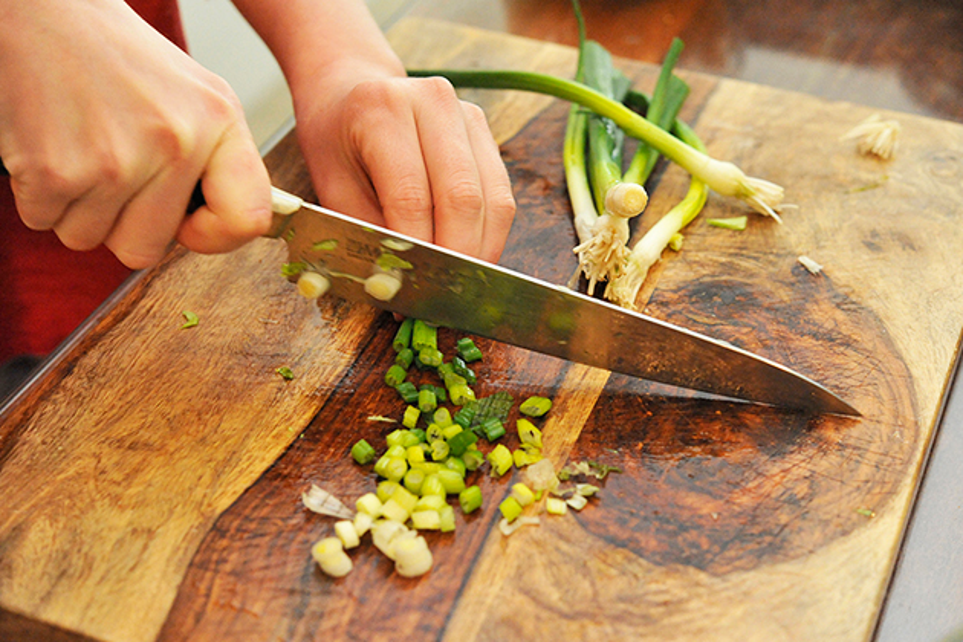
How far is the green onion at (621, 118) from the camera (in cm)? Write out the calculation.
Endpoints: (407, 71), (777, 217)
Actual size ≈ 15.8 cm
Size in the image = √((777 − 407)² + (217 − 71)²) = 398 px
Focal length ≈ 1750 px
Depth = focal length × actual size ÷ size in the image = 1750 × 15.8 ÷ 398 = 69.5 cm
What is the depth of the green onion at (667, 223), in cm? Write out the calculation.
Endpoints: (698, 136), (626, 308)
Actual size ≈ 7.0 cm
Size in the image = √((698 − 626)² + (308 − 136)²) = 186 px
Depth = focal length × actual size ÷ size in the image = 1750 × 7.0 ÷ 186 = 65.9 cm
